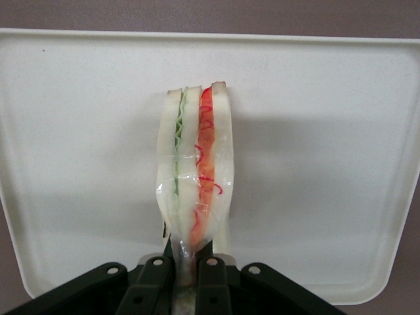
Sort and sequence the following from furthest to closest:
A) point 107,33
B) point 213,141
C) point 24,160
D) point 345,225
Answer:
point 345,225, point 24,160, point 107,33, point 213,141

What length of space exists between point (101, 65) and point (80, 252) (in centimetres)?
18.5

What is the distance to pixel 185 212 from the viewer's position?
0.138 m

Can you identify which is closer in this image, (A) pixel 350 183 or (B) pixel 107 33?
(B) pixel 107 33

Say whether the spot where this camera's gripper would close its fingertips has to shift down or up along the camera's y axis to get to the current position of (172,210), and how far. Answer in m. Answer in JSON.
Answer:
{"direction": "up", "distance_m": 0.025}

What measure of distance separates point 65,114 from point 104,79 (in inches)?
1.81

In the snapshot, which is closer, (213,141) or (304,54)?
(213,141)

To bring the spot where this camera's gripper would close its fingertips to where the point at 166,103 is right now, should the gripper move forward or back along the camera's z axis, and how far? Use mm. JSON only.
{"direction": "forward", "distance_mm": 21}

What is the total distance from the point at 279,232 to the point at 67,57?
24.7 cm

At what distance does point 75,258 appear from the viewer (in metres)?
0.260

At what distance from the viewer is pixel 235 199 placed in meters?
0.244

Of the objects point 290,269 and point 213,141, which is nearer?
point 213,141

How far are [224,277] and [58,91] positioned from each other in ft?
0.650

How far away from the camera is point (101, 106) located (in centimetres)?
21.4

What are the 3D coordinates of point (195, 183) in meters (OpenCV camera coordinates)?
(-0.009, 0.013, 0.144)

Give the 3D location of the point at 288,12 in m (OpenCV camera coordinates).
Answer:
(0.059, -0.115, 0.196)

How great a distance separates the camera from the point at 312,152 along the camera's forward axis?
23.2 cm

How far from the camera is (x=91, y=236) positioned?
25.3cm

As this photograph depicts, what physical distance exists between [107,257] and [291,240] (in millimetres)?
191

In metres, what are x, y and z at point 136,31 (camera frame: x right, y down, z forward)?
(-0.059, -0.101, 0.198)

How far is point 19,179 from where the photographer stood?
23.1cm

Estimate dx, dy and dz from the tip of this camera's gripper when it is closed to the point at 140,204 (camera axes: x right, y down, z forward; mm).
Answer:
(-56, -11, 80)

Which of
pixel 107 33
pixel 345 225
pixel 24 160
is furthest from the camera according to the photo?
pixel 345 225

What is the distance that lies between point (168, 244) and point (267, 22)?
178mm

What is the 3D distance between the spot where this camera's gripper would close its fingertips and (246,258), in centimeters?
12.4

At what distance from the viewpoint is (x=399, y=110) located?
22.2 cm

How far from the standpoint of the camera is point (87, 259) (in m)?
0.261
